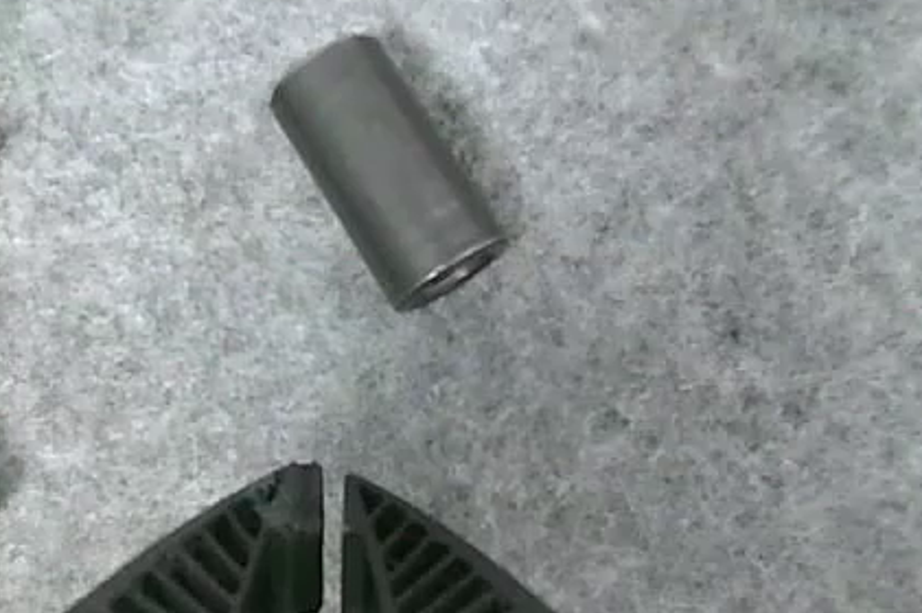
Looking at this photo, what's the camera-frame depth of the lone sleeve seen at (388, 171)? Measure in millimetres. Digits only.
128

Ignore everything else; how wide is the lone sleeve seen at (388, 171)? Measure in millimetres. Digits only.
17

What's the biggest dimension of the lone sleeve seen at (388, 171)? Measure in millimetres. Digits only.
37

